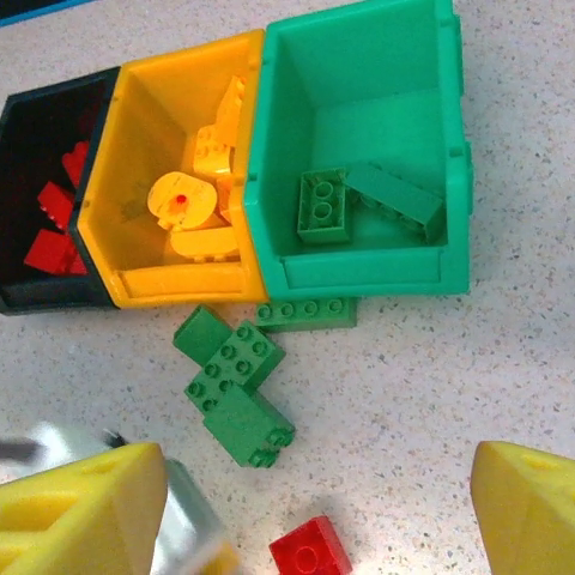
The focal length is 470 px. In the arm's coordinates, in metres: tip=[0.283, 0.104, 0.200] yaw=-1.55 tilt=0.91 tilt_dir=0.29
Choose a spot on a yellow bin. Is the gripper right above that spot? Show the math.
Yellow bin: at (183, 286)
Going straight down, the gripper lands at: (429, 482)
Offset right in the picture ≈ -0.143 m
Offset up in the picture ≈ 0.123 m
Picture right, in the arm's axes = (cos(yaw), sin(yaw)) = (cos(-1.55), sin(-1.55)) = (0.021, -1.000)
Picture up, in the arm's axes = (-sin(yaw), cos(yaw)) = (1.000, 0.021)
Move = offset right * picture right + offset up * picture up = -0.143 * (0.021, -1.000) + 0.123 * (1.000, 0.021) = (0.120, 0.146) m
Goal = tip + move = (0.283, 0.104) + (0.120, 0.146) = (0.403, 0.250) m
Distance to move = sqrt(0.120^2 + 0.146^2) = 0.189 m
Lined up (within 0.02 m)? 0.189 >= 0.02, so no
